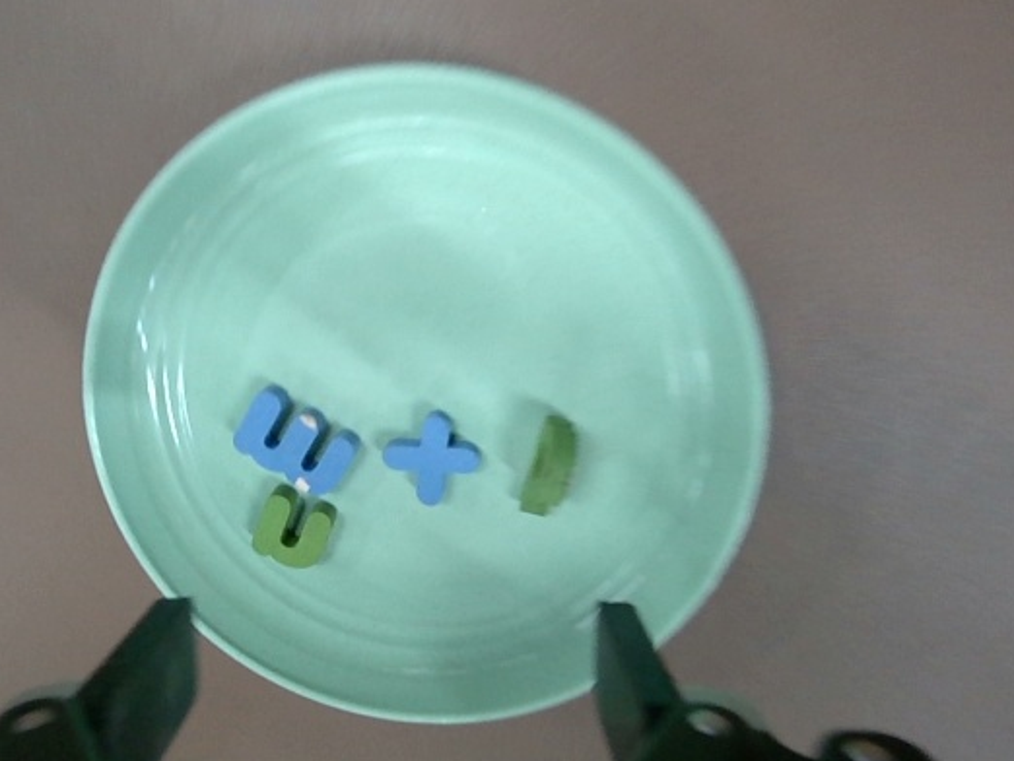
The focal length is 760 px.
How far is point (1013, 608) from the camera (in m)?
0.243
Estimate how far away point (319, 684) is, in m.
0.250
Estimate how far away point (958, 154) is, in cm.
21.1
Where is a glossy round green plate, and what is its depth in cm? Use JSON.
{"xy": [591, 183], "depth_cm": 21.0}
